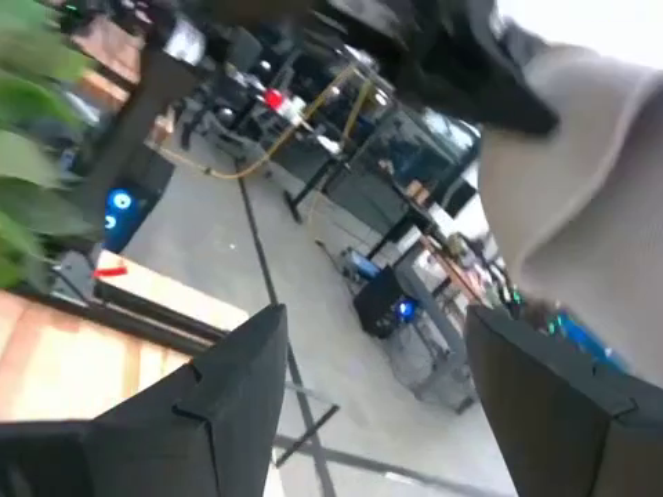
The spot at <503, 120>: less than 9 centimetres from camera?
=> no
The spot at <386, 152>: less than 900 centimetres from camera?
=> yes
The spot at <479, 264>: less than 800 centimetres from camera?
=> yes
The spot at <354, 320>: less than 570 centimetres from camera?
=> yes
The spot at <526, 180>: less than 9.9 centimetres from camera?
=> no
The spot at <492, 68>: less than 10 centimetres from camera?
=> no
